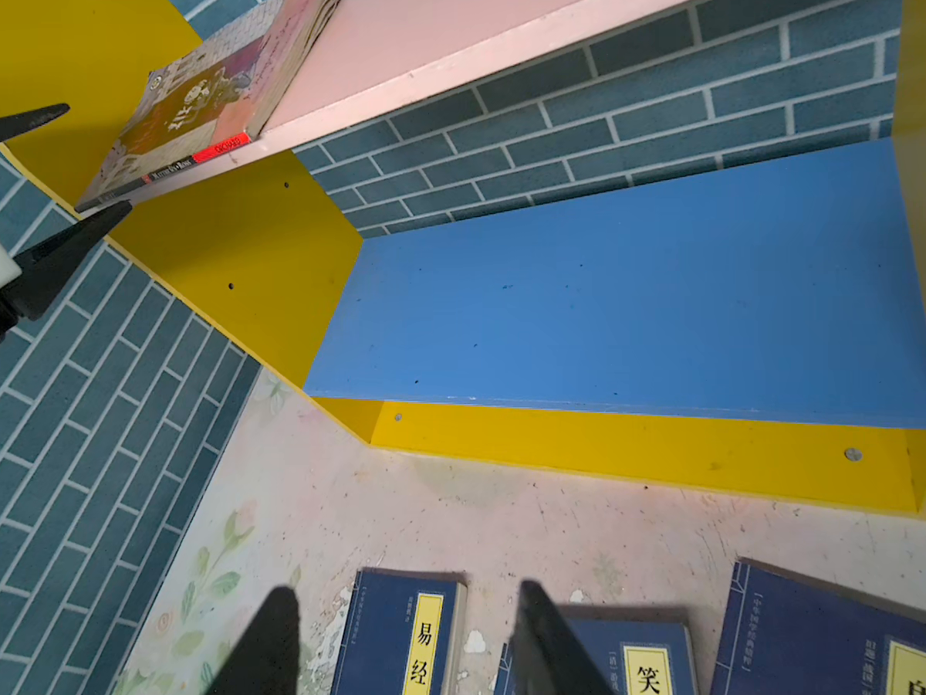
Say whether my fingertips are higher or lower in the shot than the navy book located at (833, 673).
higher
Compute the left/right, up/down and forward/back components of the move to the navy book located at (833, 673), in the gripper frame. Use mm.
right by 280 millimeters; down by 254 millimeters; forward by 138 millimeters
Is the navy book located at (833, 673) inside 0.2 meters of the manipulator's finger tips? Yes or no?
no
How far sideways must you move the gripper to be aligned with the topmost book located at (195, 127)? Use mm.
left by 119 millimeters
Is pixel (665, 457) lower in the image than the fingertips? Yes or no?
no
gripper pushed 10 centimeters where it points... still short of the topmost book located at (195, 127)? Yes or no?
yes
